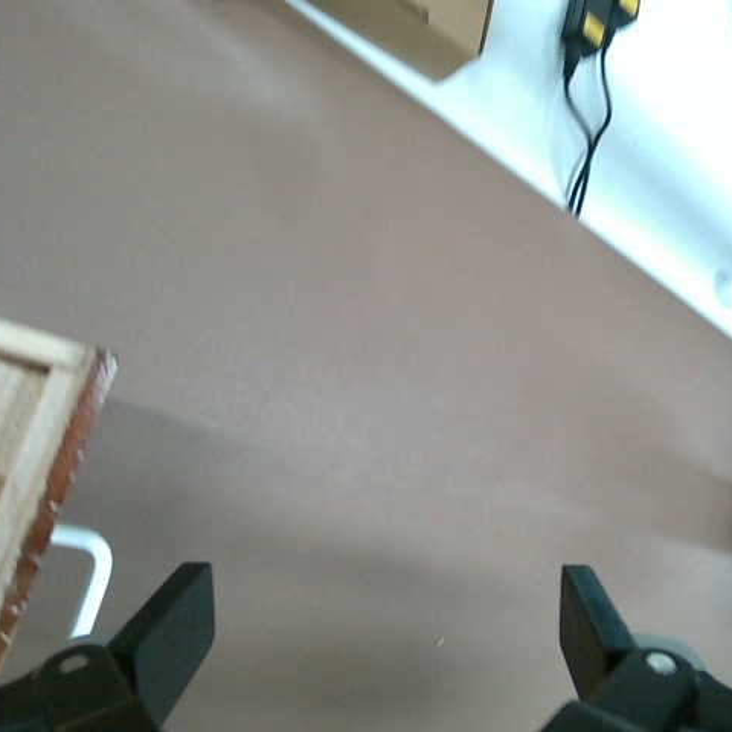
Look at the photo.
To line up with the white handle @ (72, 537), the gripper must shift left.
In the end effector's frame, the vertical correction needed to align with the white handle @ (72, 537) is 7 centimeters down.
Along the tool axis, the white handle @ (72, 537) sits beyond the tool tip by 23 centimeters.
